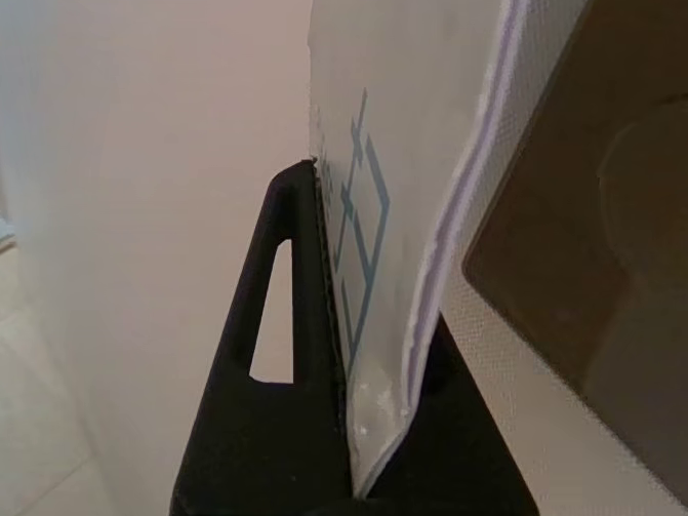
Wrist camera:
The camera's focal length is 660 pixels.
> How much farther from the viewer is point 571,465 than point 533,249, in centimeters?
4.4 cm
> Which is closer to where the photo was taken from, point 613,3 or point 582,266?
Point 613,3
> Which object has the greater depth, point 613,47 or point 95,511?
Point 95,511
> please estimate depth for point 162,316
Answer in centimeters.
48.5 cm
